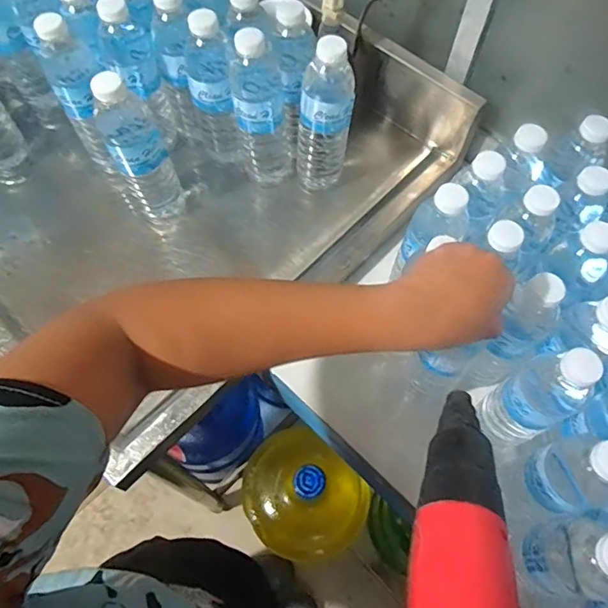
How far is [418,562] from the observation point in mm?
352

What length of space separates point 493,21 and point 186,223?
446mm

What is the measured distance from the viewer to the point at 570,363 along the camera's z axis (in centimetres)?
43.4

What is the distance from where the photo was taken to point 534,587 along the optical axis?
0.526 meters

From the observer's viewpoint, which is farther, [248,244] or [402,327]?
[248,244]

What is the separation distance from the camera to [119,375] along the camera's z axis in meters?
0.321

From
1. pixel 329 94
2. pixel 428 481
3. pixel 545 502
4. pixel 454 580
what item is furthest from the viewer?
pixel 329 94

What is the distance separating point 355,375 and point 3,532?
0.457m

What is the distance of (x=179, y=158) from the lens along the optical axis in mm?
761

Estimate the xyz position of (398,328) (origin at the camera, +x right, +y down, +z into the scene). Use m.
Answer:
(0.067, 0.017, 0.364)

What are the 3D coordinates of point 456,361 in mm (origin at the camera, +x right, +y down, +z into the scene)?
(149, 56, 501)

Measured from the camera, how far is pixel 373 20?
2.455 feet

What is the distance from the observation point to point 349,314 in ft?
1.175

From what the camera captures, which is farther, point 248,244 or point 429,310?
point 248,244

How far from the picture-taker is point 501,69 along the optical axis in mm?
642

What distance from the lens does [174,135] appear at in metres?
0.736

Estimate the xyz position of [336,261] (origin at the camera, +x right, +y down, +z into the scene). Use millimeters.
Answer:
(41, -54, 650)

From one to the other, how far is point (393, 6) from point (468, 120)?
0.707 ft

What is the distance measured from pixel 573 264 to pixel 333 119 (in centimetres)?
30.2

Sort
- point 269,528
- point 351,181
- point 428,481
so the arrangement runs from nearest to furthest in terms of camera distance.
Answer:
1. point 428,481
2. point 351,181
3. point 269,528

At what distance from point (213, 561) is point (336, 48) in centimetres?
66.2

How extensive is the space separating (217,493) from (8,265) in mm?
752
